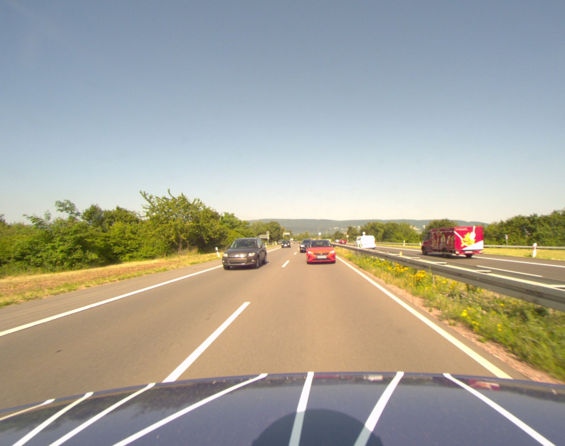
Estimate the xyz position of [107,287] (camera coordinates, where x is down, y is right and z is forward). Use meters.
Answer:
(2.61, -6.87, 11.29)

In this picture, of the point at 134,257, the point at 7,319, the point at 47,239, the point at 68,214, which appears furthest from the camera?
the point at 134,257

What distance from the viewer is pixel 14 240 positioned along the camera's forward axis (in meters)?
28.4

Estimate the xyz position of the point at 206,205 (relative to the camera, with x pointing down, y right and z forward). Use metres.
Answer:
(-2.27, -10.29, 38.67)

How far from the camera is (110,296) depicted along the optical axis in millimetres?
9008

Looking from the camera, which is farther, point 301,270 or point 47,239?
point 47,239

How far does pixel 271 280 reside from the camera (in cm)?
1071

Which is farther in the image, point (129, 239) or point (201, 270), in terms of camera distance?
point (129, 239)

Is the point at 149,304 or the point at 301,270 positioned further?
the point at 301,270

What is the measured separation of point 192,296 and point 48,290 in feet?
26.3

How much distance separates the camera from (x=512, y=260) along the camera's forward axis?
16041 millimetres

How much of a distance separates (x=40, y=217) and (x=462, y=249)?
35718 millimetres

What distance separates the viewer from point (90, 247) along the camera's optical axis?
3010 centimetres

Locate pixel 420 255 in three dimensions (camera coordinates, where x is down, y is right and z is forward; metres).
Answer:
(3.00, 12.90, 23.16)

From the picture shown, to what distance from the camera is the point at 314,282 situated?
31.9 feet

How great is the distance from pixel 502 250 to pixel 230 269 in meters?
16.4

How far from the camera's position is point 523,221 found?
168 feet

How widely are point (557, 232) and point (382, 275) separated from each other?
2461 inches

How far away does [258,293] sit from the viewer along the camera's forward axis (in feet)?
26.9

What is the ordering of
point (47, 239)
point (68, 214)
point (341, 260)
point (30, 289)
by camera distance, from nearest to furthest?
point (30, 289) < point (341, 260) < point (47, 239) < point (68, 214)

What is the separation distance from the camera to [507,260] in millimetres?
16285

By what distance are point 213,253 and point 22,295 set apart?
83.3 feet

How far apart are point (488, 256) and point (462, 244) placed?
1.63 metres
